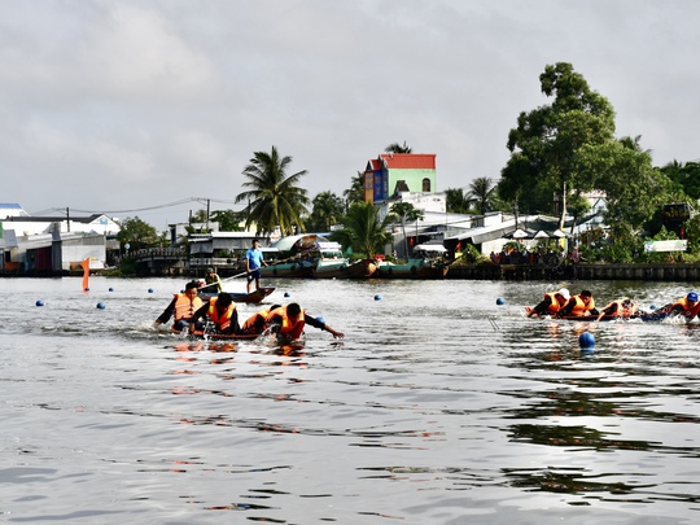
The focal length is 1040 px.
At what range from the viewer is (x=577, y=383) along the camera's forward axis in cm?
1739

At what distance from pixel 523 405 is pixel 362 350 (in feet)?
32.0

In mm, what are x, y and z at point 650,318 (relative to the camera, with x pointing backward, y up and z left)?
(-31558, -1688, -9087)

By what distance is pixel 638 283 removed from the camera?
232ft

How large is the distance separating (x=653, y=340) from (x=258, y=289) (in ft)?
66.7

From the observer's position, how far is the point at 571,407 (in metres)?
14.5

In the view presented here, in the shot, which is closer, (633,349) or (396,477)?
(396,477)

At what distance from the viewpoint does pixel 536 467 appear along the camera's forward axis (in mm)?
10357

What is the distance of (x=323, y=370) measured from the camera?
20061 millimetres

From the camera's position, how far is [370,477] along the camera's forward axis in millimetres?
9991

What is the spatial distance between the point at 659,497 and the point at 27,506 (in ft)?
18.0

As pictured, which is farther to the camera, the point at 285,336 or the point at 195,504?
the point at 285,336

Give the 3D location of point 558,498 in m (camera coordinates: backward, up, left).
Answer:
(-9.10, -2.06, -1.81)

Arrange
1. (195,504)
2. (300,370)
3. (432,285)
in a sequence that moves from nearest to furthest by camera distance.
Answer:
(195,504) → (300,370) → (432,285)

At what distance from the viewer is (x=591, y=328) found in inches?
1183

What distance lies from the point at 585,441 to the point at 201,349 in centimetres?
1444

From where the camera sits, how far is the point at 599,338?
26.7 meters

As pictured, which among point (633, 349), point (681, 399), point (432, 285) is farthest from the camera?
point (432, 285)

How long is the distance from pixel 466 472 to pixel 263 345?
50.3 feet

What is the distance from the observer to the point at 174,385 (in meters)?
17.6

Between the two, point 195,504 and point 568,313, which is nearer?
point 195,504

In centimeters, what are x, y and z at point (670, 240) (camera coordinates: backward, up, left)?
(-7845, 166, -2416)

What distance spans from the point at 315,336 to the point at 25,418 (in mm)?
14540
